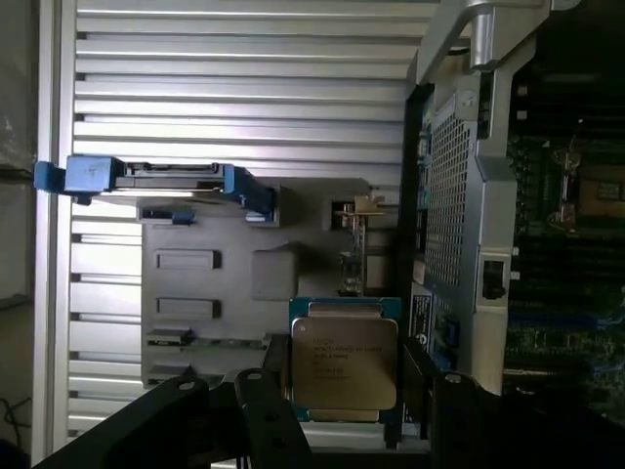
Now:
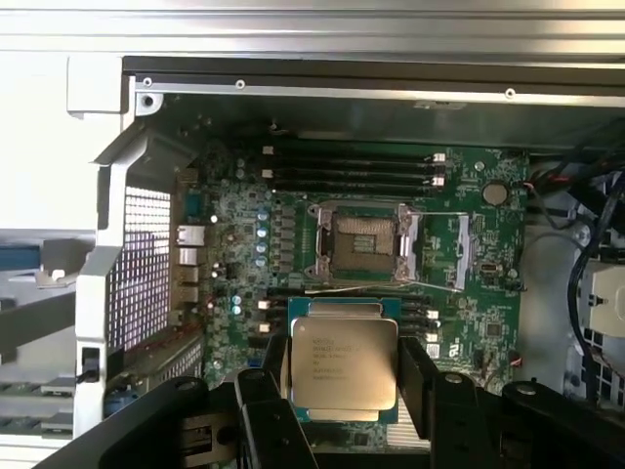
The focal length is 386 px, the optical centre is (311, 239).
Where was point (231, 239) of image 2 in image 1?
hidden
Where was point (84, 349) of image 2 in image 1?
[487, 263]
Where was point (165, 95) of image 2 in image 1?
out of view
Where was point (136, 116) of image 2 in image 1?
[551, 11]
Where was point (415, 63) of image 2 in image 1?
out of view
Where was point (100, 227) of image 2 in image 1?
[480, 137]
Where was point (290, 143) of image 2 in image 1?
[538, 85]
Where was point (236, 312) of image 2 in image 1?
hidden
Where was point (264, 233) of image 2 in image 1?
hidden
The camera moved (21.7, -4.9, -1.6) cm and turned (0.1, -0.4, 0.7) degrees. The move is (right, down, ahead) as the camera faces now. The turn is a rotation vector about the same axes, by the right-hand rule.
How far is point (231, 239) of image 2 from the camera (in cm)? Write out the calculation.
In image 1: hidden, so can't triangulate
Depth ≈ 34.9 cm
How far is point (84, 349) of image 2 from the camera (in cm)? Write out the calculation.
In image 1: (487, 263)
Lens distortion: small
Without the rotation = (487, 263) rotated by (-0.1, 0.4, -0.7) degrees = (491, 262)
Shift in x = 491 - 84 = 407 px
Pixels from centre = 491 - 311 = 180 px
Depth = (focal length · move right - pixels from centre · move ahead) / shift = (386 · 21.7 - 180 · (-1.6)) / 407 = (8376.2 - (-288)) / 407 = 8664.2 / 407 = 21.3 cm
